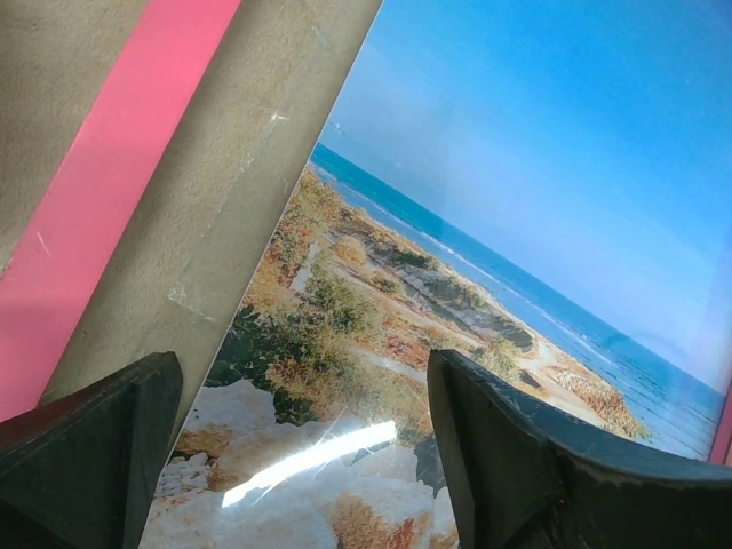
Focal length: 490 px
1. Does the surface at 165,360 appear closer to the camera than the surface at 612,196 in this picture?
yes
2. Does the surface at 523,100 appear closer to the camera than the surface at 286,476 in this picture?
no
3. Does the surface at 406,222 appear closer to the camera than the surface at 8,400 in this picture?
no
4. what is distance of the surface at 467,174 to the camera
Estimated at 18.9 centimetres.
